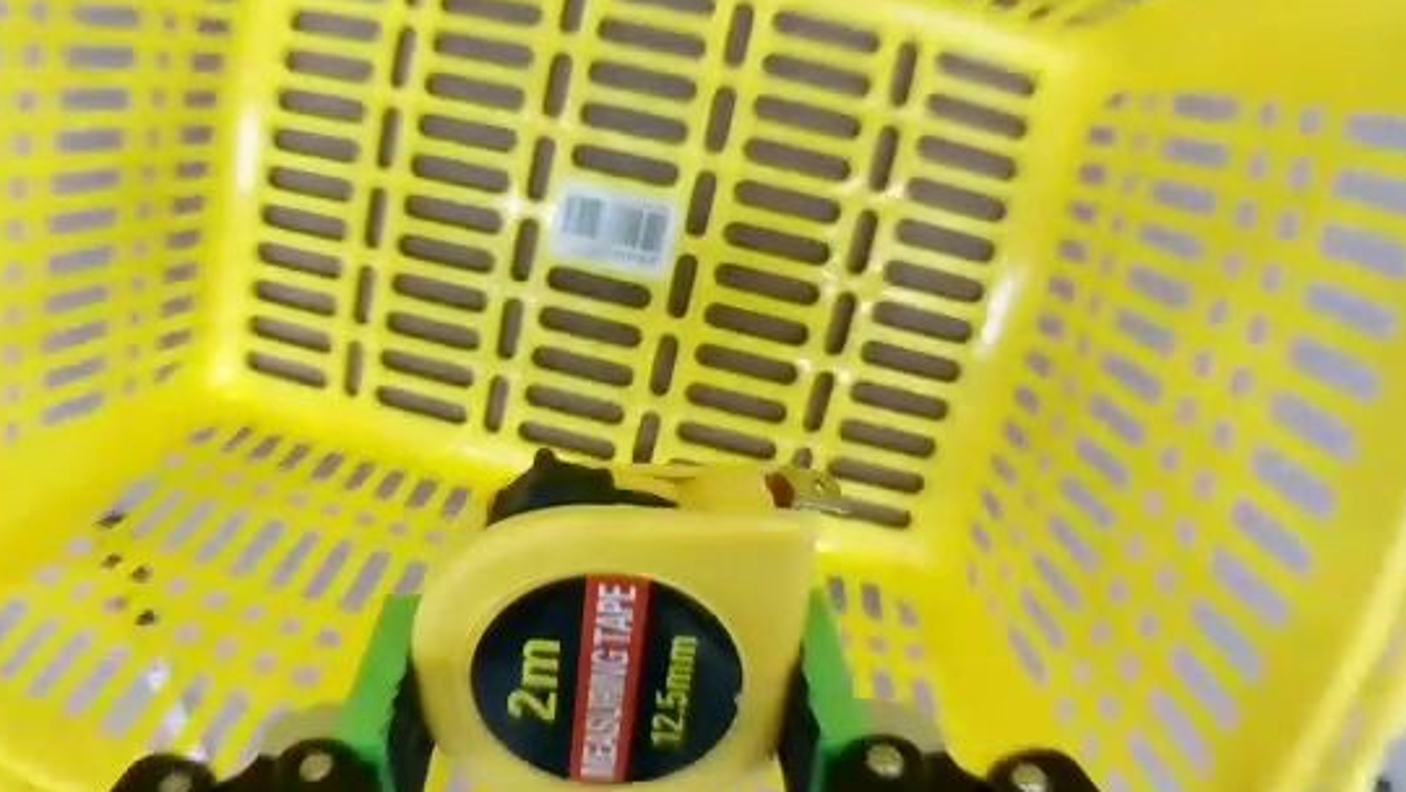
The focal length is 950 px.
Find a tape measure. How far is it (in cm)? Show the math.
Location: (597, 668)
Endpoints: (415, 622), (797, 651)
Apparent size = sqrt((797 - 415)**2 + (651 - 622)**2) = 383 px
Actual size ~ 4.9 cm
Distance from the camera = focal length * actual size / apparent size = 950 * 4.9 / 383 = 12.2 cm
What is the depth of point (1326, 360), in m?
0.148
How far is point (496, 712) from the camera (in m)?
0.118
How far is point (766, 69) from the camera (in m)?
0.287
